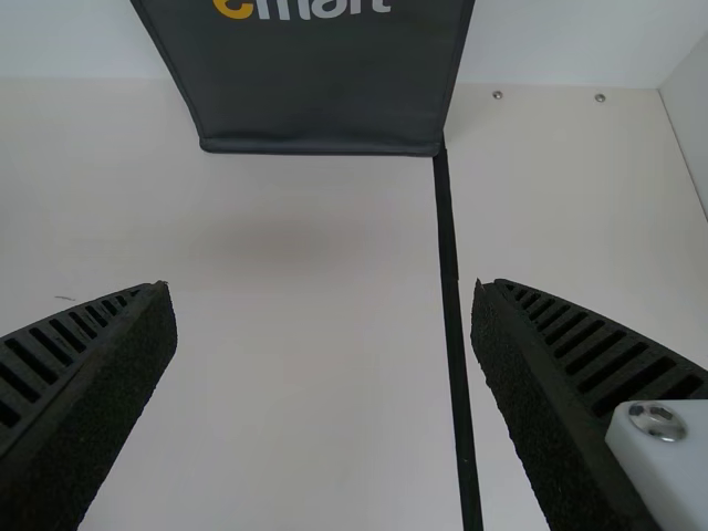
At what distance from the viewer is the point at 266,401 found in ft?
1.346

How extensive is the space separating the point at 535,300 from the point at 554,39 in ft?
1.799

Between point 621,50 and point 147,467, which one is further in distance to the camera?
point 621,50

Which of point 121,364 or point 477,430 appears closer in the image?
point 121,364

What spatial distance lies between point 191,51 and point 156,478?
394 millimetres

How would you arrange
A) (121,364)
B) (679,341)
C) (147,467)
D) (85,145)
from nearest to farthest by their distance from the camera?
(121,364) → (147,467) → (679,341) → (85,145)

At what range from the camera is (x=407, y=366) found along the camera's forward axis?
1.400 feet

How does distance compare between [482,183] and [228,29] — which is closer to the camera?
[228,29]

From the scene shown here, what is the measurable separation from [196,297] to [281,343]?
104 millimetres

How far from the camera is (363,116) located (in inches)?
19.06

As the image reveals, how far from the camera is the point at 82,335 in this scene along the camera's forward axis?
8.7 cm

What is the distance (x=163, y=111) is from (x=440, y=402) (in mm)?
484

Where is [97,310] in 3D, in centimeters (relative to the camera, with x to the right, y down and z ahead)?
(-5.6, 1.0, 9.4)

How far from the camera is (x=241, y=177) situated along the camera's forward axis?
1.686 feet

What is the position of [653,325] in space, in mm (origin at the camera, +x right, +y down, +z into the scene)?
(312, 64, 450)

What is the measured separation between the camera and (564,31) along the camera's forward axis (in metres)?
0.516

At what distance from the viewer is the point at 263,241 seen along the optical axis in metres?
0.480

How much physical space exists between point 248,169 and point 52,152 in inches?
9.51

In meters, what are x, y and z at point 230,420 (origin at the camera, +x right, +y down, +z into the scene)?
(-0.115, 0.145, 0.402)

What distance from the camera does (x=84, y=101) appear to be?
0.557 metres

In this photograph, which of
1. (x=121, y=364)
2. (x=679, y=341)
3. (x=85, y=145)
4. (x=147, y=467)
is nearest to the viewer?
(x=121, y=364)

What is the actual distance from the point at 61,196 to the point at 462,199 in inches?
18.34

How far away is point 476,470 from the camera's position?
390 millimetres
